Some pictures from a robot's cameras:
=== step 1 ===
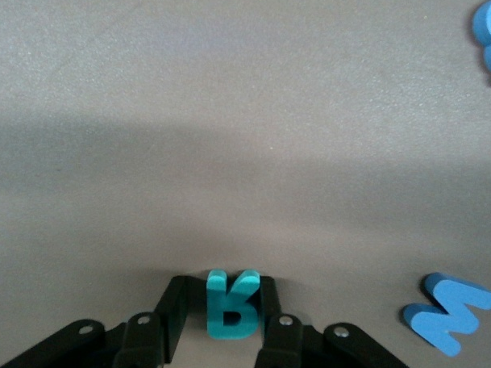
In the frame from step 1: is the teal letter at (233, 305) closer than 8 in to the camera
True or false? true
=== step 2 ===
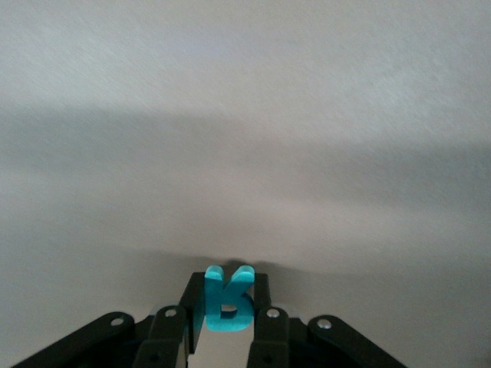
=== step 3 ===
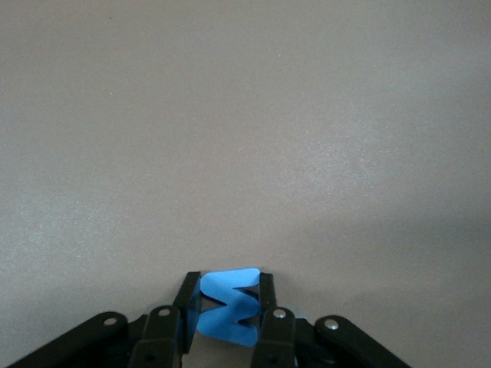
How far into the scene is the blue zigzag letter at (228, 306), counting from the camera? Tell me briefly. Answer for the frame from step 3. 5.9 in from the camera.
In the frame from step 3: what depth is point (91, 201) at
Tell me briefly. About 6.4 in from the camera.
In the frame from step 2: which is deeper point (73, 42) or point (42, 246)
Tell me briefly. My answer is point (42, 246).
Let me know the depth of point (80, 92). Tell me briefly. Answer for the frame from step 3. I'd estimate 6.8 in.
